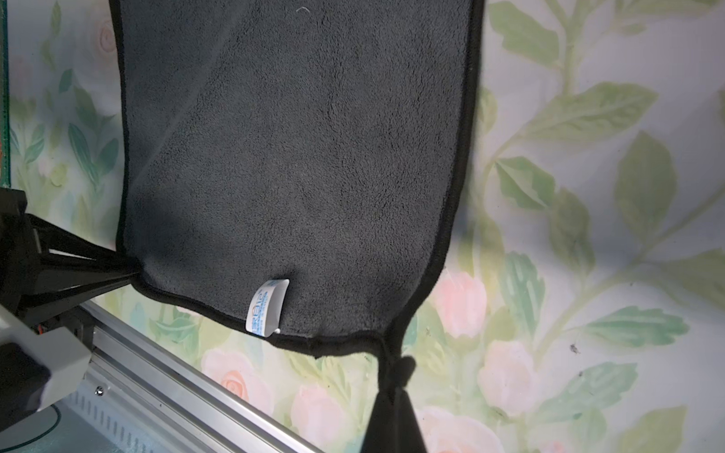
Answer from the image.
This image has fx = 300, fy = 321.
* **nearer to lens (the dishcloth at x=298, y=135 / the spot at pixel x=193, y=278):** the dishcloth at x=298, y=135
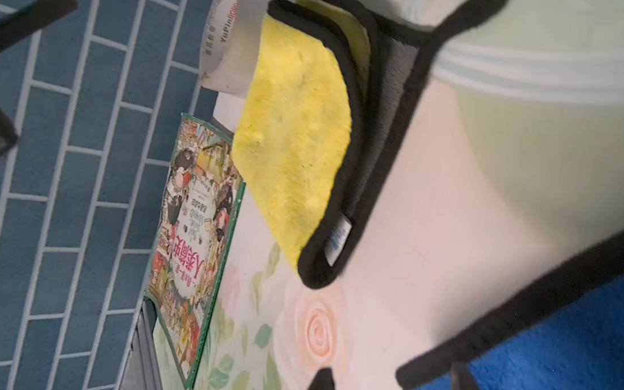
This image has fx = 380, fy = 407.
* **nearer to lens (the spot at pixel x=600, y=176 / the spot at pixel x=20, y=258):** the spot at pixel x=600, y=176
